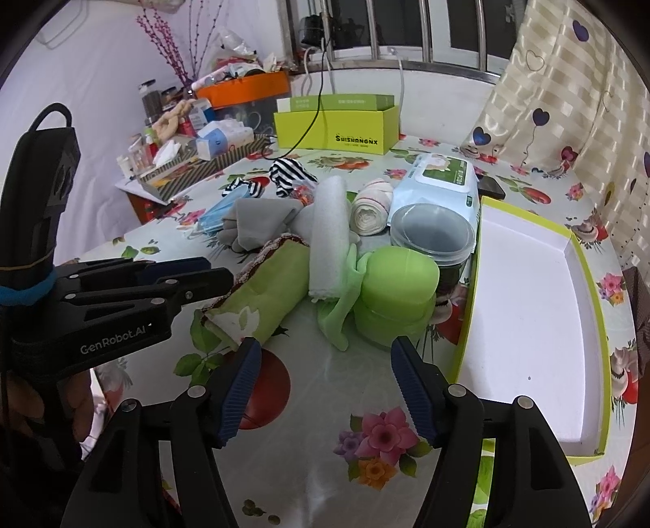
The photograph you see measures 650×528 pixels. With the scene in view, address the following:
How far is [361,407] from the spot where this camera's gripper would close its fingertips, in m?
0.059

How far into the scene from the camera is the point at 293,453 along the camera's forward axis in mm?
128

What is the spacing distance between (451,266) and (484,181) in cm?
30.8

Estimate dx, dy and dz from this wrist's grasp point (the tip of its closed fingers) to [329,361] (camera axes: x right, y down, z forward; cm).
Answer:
(0.2, 2.5, 4.5)

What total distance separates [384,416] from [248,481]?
0.100 meters

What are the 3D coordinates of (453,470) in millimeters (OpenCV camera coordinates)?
(32, 48, 42)

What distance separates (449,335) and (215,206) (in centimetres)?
30.5

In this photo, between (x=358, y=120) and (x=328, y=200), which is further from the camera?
(x=358, y=120)

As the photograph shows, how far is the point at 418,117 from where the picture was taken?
510 mm

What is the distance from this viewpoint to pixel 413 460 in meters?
0.117

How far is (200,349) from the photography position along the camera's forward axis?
0.619 feet

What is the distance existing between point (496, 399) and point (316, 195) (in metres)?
0.214

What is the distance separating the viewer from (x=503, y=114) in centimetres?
35.5

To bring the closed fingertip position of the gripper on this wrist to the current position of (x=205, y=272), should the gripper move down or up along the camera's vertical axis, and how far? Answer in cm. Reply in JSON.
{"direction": "up", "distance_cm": 3.9}

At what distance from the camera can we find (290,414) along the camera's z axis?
0.148 m

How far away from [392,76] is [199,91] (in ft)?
1.939

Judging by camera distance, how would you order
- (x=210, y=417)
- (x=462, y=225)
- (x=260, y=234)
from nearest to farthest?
1. (x=210, y=417)
2. (x=462, y=225)
3. (x=260, y=234)

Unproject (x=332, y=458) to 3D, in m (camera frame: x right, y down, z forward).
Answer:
(0.005, 0.113, 0.125)

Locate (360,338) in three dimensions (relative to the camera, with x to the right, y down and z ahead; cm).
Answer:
(2.8, 4.8, 18.5)

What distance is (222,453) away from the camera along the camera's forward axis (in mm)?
127

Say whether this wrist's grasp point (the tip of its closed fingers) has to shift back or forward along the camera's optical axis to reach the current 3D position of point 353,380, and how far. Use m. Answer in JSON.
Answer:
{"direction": "forward", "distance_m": 0.033}

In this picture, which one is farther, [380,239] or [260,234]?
[380,239]

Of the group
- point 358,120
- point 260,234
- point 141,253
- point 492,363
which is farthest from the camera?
point 358,120

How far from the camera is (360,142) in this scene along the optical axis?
466 millimetres

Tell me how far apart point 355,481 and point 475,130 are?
0.655 metres

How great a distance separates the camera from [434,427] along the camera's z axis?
0.206ft
